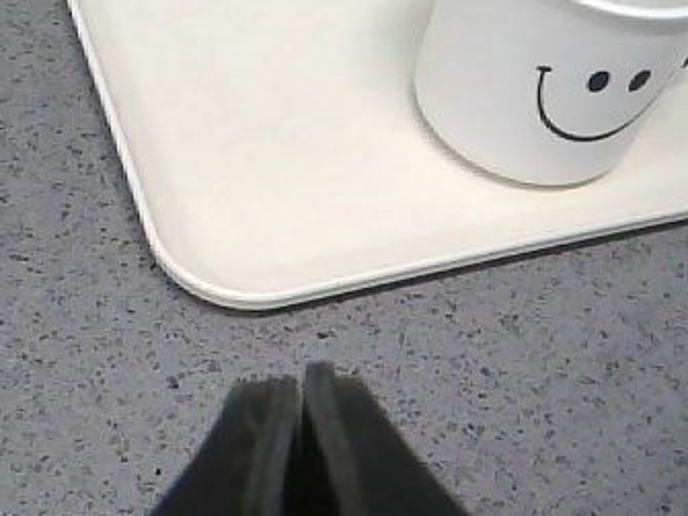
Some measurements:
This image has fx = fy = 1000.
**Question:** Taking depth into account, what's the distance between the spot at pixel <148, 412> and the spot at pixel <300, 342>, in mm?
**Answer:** Just about 53 millimeters.

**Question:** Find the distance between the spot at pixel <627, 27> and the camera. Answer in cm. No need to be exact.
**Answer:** Around 30 centimeters.

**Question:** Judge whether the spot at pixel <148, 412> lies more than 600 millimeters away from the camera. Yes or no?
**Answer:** No

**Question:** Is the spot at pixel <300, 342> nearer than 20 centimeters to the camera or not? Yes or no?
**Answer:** No

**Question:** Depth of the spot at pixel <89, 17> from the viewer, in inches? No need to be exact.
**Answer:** Roughly 15 inches.

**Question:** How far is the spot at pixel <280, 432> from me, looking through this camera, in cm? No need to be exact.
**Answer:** It's roughly 11 centimeters from the lens.

